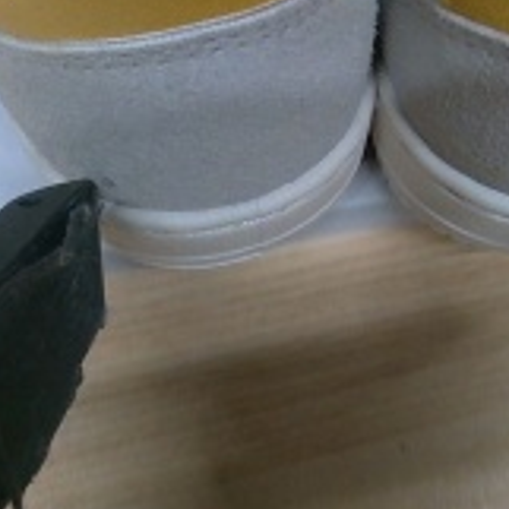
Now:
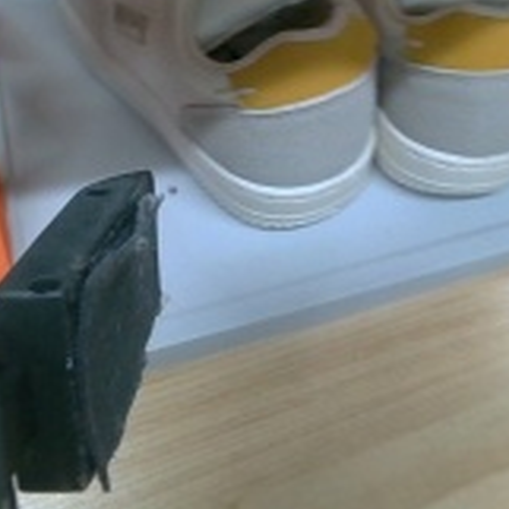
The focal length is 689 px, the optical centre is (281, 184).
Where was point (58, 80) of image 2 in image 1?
out of view
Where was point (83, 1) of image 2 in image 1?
out of view
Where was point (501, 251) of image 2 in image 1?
out of view
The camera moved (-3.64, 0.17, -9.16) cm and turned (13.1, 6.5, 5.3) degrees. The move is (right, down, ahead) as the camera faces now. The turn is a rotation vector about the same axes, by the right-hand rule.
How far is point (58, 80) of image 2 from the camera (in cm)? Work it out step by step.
Same point in image 1: out of view, so can't triangulate
Depth ≈ 25.9 cm
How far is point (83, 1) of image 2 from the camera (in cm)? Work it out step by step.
Same point in image 1: out of view, so can't triangulate
Depth ≈ 24.4 cm
